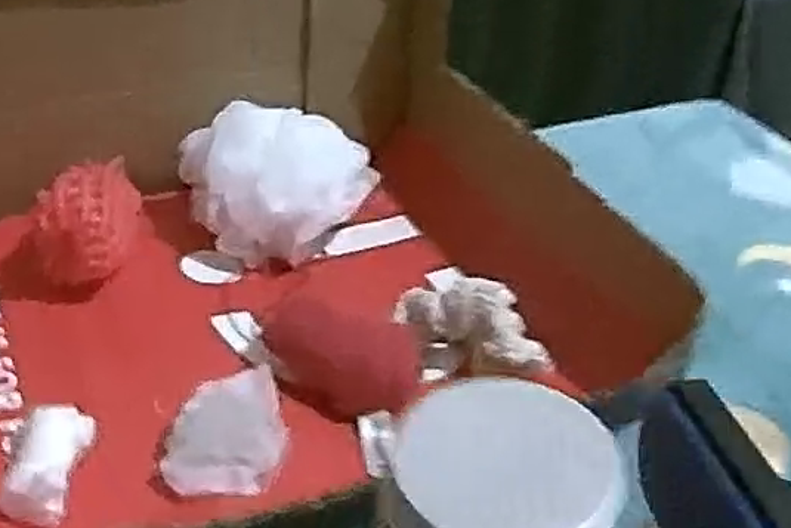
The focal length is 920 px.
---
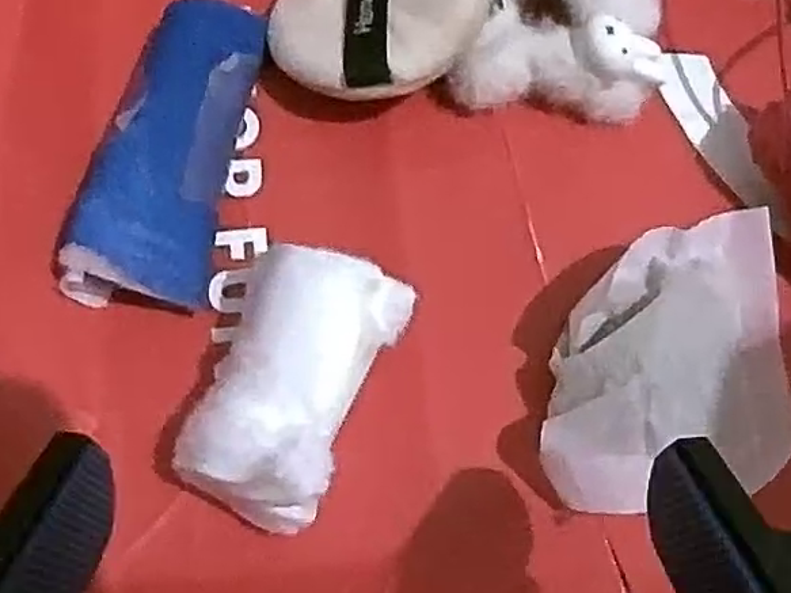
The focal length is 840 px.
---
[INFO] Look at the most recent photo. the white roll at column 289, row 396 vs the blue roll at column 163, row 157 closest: the white roll
